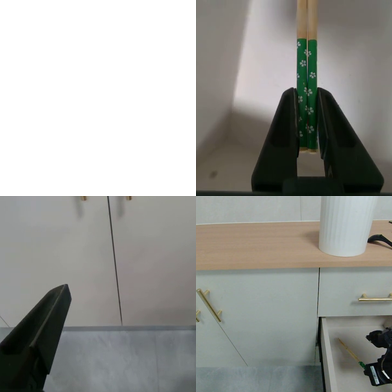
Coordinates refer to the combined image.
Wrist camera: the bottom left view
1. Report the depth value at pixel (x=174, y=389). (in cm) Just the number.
62.5
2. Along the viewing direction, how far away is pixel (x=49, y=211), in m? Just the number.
0.414
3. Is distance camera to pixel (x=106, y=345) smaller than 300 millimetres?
nope
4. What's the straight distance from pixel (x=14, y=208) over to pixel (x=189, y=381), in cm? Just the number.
65.6
